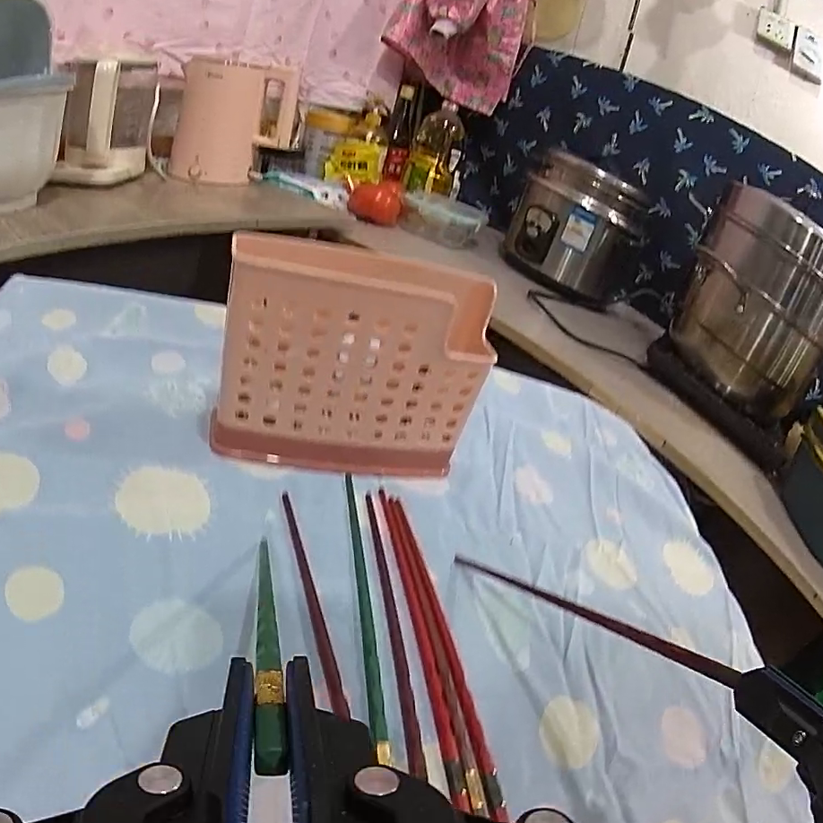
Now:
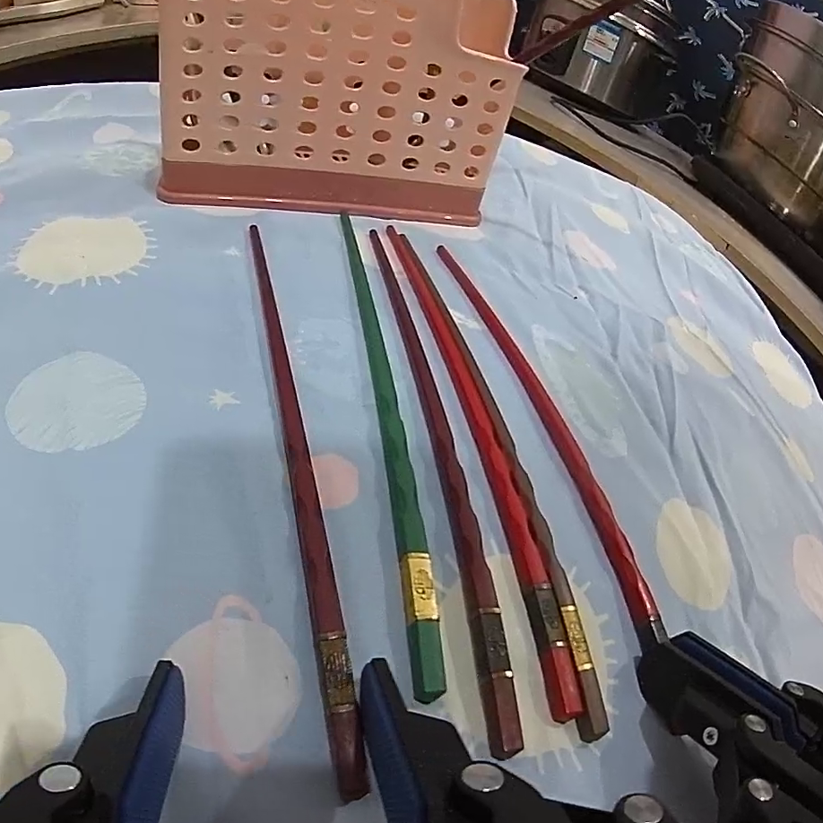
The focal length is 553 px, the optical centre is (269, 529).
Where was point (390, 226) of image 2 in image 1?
[381, 487]
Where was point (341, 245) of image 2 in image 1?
[345, 507]
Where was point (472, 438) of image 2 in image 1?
[422, 667]
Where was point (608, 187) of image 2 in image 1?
[561, 407]
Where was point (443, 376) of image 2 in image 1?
[407, 623]
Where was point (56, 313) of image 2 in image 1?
[153, 561]
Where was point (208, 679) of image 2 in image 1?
[268, 809]
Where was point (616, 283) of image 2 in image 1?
[549, 517]
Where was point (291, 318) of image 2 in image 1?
[311, 579]
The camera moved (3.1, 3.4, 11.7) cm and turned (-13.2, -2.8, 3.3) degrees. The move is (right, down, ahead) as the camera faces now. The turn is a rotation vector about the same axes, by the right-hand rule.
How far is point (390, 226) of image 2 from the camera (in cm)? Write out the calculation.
Same point in image 1: (381, 487)
Lens distortion: too large to triangulate
Depth by eye ~ 24.7 cm
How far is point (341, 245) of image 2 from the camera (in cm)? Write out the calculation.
Same point in image 1: (345, 507)
Lens distortion: too large to triangulate
Depth by eye ~ 23.5 cm
